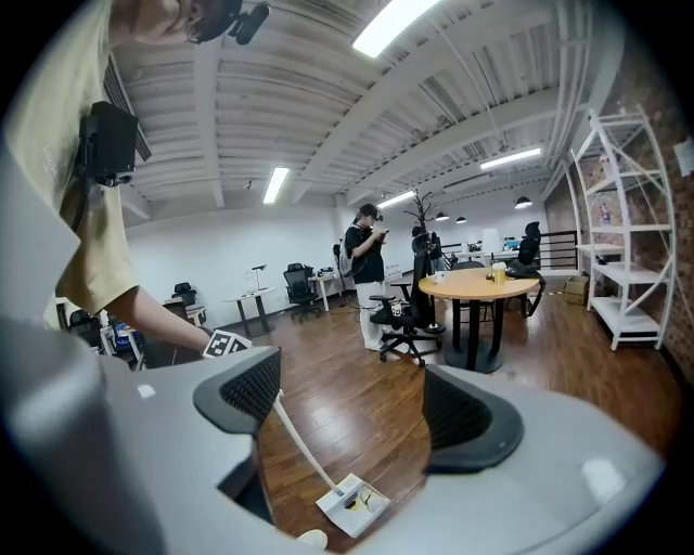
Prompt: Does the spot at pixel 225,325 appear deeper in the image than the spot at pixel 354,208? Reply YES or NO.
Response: NO

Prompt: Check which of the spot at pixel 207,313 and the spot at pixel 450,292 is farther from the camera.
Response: The spot at pixel 207,313

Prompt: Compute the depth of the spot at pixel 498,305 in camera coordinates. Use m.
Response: Roughly 1.11 m

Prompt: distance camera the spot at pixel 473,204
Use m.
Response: Roughly 3.87 m

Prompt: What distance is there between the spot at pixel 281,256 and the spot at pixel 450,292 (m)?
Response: Roughly 3.55 m

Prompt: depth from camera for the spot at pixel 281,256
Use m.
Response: Roughly 3.68 m

